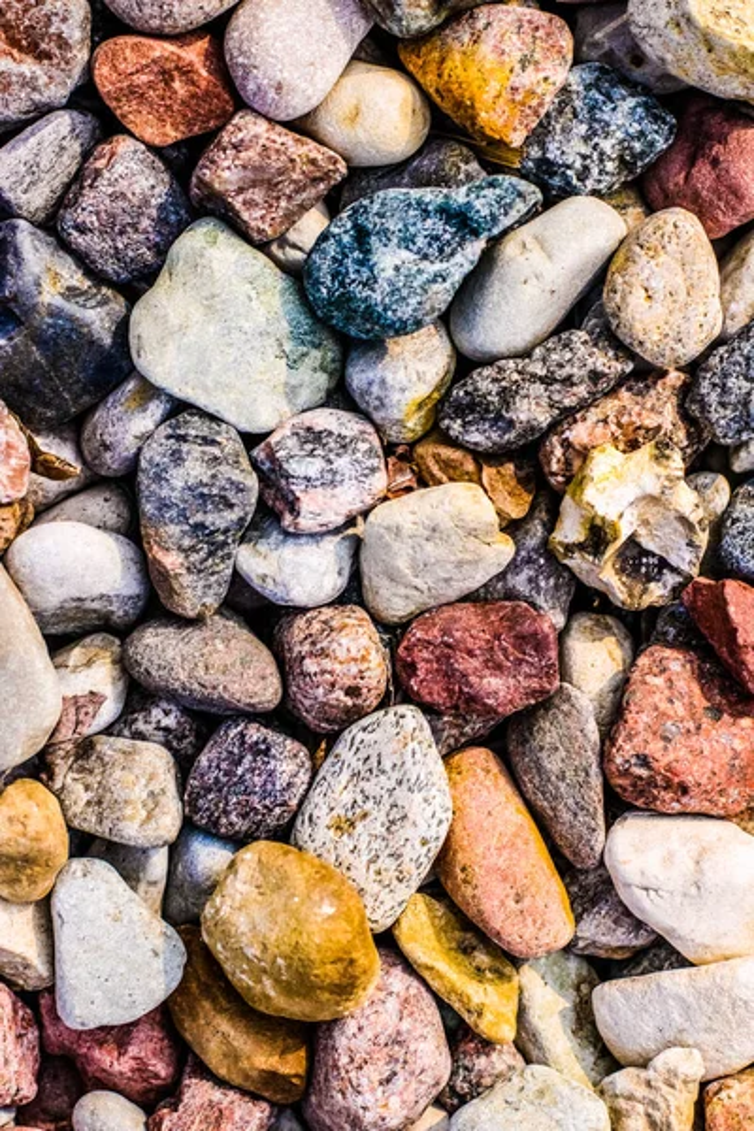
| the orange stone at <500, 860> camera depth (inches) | 13.8 |
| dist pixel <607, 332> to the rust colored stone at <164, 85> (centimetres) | 10.3 |
